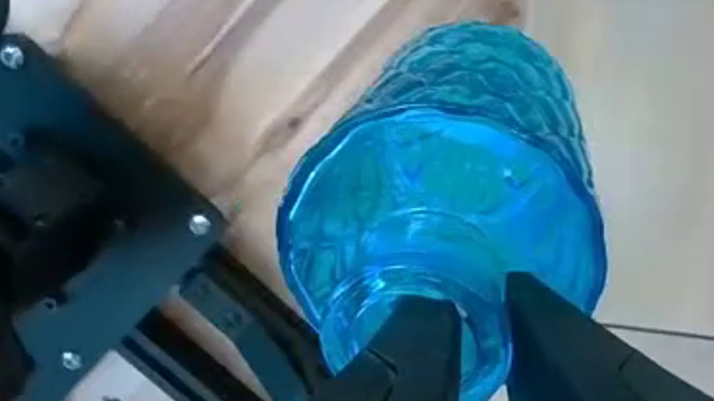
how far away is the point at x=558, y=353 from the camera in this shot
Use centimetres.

7.3 centimetres

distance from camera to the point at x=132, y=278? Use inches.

12.2 inches

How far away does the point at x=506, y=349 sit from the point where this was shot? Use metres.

0.095 metres

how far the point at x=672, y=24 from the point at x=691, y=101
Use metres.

0.030 metres

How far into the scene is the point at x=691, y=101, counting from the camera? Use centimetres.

22.0 centimetres

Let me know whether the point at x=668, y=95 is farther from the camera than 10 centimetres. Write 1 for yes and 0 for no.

1

